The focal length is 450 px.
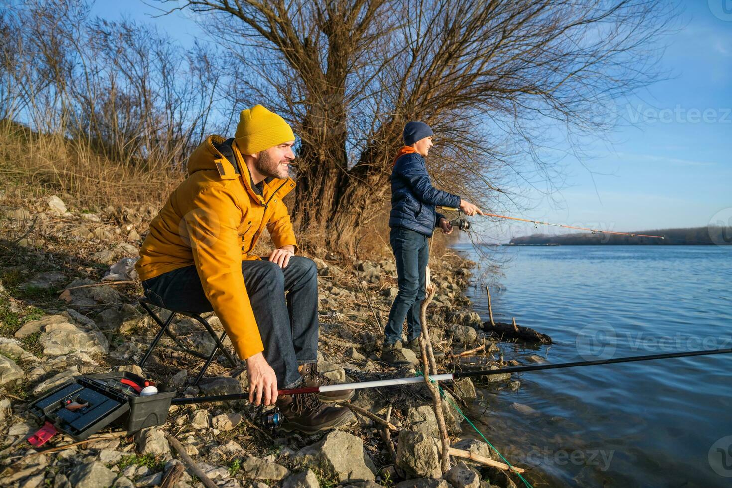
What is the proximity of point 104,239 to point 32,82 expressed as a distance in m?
3.32

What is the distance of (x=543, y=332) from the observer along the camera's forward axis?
6270 mm

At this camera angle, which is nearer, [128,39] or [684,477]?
[684,477]

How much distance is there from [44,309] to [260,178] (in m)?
2.06

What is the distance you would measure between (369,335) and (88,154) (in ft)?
17.8

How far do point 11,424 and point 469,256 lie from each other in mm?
13180

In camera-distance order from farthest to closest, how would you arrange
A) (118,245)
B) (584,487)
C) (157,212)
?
(157,212), (118,245), (584,487)

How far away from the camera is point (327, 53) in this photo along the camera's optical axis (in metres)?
8.32

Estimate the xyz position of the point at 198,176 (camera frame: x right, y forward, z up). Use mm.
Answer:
(-886, 2361, 360)

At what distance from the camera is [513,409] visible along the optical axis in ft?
11.6

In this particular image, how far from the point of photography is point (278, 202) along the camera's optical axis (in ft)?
9.44

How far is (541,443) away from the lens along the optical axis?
301 centimetres

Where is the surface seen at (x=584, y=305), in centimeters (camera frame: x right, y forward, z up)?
(426, 869, -119)

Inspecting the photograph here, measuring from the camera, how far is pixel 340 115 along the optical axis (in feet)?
26.5

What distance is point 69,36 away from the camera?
7363 mm

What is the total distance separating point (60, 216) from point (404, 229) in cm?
441

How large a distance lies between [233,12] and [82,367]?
24.4ft

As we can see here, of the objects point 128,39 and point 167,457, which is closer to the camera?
point 167,457

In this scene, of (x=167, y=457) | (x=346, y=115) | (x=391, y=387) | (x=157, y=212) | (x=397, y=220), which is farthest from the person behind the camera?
(x=346, y=115)

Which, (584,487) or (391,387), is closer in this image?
(584,487)

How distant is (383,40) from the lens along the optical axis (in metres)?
7.98

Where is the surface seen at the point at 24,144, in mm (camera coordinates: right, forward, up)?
(-4989, 6508, 1459)

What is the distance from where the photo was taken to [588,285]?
1206cm
